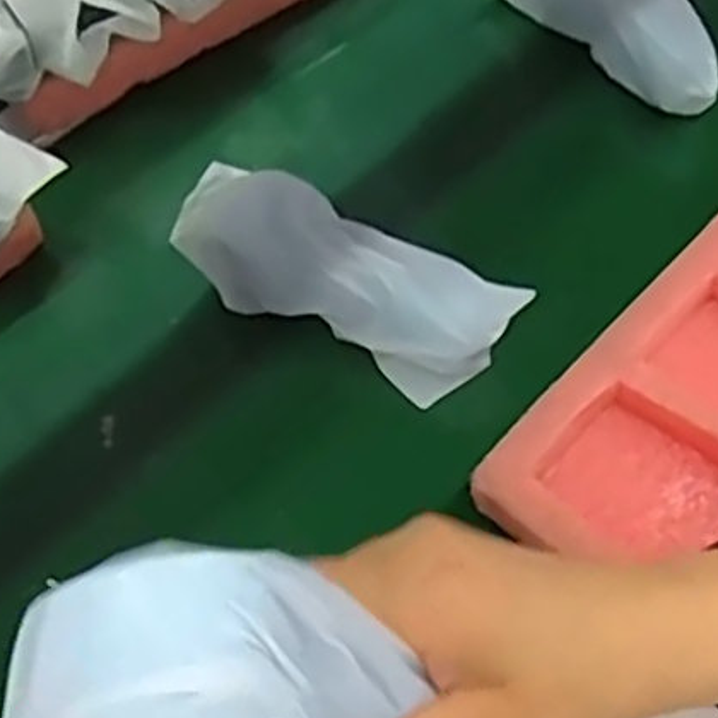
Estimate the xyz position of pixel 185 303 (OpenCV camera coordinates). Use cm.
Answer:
(-9.7, -3.1, 59.1)

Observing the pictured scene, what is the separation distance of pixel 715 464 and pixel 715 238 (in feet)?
0.415

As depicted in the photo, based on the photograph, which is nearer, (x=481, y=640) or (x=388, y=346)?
(x=481, y=640)

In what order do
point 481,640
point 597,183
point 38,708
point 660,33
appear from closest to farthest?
point 38,708, point 481,640, point 660,33, point 597,183

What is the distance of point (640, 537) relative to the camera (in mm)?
459

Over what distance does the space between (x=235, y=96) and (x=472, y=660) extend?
1.855 ft

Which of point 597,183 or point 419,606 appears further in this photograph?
point 597,183

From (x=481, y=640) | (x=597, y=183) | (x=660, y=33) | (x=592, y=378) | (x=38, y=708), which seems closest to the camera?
(x=38, y=708)

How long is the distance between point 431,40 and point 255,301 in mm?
281

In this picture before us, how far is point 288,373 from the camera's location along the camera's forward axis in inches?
22.37

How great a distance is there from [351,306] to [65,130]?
0.263 meters

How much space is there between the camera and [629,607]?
29.1cm

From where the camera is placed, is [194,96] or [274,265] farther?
[194,96]

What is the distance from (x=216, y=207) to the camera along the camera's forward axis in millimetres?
559

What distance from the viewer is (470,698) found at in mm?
282

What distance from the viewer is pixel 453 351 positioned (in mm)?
523

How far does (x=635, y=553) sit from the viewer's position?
1.488ft

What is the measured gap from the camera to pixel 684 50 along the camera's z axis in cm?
61.2

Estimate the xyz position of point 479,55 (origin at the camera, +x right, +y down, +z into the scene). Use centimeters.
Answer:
(8.2, -20.5, 73.3)

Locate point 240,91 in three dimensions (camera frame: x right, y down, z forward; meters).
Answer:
(-0.084, -0.189, 0.762)

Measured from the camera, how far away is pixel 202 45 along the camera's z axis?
69.9 cm

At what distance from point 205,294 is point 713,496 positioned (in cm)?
28.8

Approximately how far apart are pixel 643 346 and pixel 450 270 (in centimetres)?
10.1
